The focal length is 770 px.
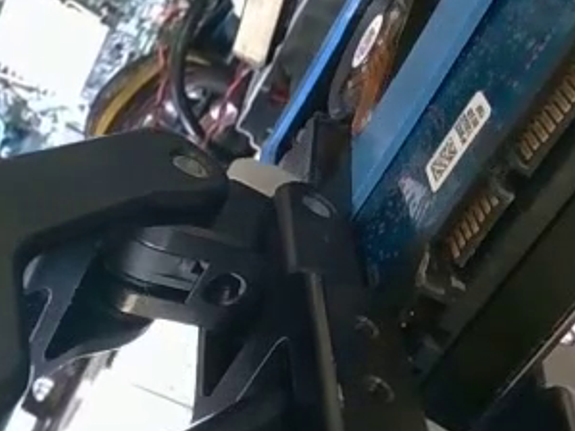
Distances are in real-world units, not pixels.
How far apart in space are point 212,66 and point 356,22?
150 millimetres

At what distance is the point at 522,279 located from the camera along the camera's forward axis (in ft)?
0.325

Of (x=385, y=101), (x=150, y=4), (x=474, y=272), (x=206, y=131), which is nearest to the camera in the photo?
(x=474, y=272)

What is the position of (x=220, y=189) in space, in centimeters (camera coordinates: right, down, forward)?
(-0.9, -0.4, 10.9)

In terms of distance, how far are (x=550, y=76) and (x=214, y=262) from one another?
5.2 centimetres

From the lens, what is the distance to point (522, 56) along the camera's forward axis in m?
0.105

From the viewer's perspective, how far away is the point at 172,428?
0.956 feet

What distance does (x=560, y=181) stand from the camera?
9.4 centimetres

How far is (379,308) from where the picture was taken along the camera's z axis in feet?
0.315

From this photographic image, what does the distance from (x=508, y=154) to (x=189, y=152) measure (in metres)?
0.046

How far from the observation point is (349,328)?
90 millimetres

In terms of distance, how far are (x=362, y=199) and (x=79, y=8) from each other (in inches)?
10.48

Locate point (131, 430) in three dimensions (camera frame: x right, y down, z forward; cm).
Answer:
(-5.8, 8.1, 29.3)

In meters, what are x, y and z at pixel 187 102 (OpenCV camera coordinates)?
(-0.039, -0.045, 0.309)

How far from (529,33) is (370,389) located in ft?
0.185

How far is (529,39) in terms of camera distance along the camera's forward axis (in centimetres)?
10.5

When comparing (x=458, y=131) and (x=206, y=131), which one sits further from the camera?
(x=206, y=131)

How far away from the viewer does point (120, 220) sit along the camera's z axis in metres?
0.099

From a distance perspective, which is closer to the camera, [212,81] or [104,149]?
[104,149]

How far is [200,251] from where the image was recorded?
0.105m

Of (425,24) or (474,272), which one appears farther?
(425,24)

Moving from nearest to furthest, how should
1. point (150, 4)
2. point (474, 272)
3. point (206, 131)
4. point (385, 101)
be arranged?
point (474, 272), point (385, 101), point (206, 131), point (150, 4)

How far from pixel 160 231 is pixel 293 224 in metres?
0.018
